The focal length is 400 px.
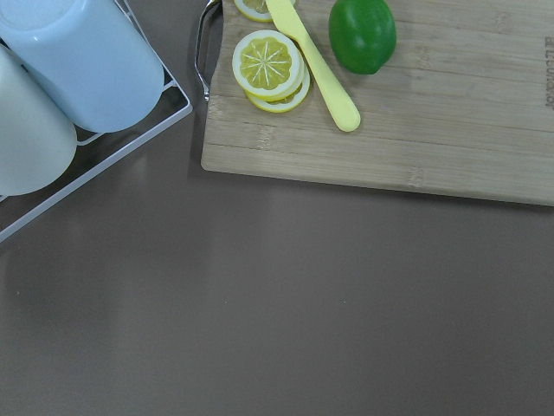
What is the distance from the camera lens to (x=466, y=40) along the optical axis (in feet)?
1.222

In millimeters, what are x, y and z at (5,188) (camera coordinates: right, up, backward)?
(-174, 14, -256)

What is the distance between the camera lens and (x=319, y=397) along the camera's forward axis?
1.105 feet

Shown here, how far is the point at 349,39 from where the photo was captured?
326 mm

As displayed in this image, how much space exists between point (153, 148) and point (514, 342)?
1.177 ft

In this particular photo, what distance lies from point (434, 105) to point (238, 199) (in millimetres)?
195

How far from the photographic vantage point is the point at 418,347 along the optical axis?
344 mm

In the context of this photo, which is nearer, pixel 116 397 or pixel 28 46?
pixel 28 46

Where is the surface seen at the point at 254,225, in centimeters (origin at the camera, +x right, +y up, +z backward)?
(-2.1, -1.3, -35.3)

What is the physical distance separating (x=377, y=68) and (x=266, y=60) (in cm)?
9.4

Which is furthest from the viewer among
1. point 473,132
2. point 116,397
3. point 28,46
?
point 473,132

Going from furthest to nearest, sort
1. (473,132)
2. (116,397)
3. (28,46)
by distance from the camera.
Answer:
(473,132), (116,397), (28,46)

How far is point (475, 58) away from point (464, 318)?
235mm

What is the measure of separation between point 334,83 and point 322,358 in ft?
0.770

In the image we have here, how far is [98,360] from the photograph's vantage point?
1.100ft

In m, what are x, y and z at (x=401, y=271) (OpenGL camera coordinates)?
(0.108, -0.054, -0.352)

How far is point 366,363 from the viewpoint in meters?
0.341

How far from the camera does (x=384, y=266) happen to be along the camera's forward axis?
0.352 metres

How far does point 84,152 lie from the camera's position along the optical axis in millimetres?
352

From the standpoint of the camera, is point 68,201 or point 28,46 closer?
point 28,46

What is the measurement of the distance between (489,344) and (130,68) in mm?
355

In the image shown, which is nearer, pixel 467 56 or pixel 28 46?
pixel 28 46

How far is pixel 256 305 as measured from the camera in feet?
1.131
